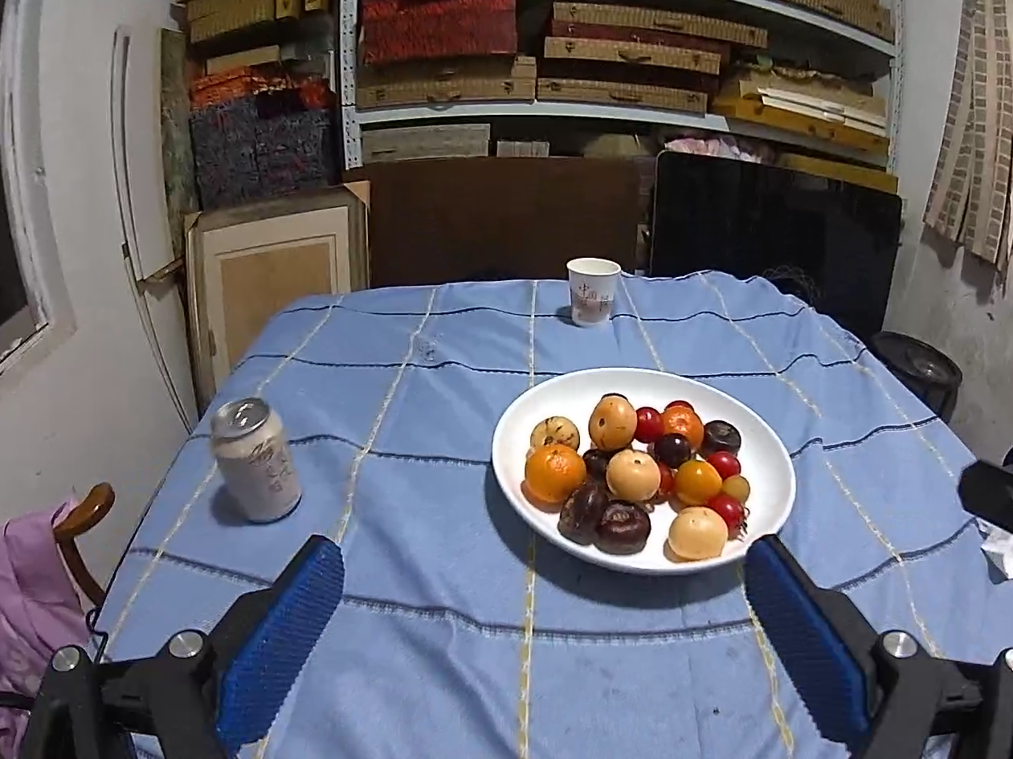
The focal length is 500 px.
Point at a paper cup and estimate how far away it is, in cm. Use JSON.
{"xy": [591, 279], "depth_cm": 63.5}
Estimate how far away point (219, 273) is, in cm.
128.5
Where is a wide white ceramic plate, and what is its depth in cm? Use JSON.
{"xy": [573, 394], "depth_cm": 48.8}
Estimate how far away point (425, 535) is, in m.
0.359
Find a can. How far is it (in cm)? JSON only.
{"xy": [248, 438], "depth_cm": 32.6}
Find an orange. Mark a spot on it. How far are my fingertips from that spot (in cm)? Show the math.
Where the fingertips would meet: pixel (541, 533), depth ~ 13.1 cm
Orange: pixel (556, 471), depth ~ 36.7 cm
Ahead = object depth - fingertip depth = 36.7 - 13.1 = 23.6 cm
Right of the fingertips ~ 1.1 cm
Down from the fingertips ~ 1.5 cm
Total distance = sqrt(ahead**2 + right**2 + down**2) = sqrt(23.6**2 + 1.1**2 + 1.5**2) = 23.7 cm
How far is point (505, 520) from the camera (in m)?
0.381
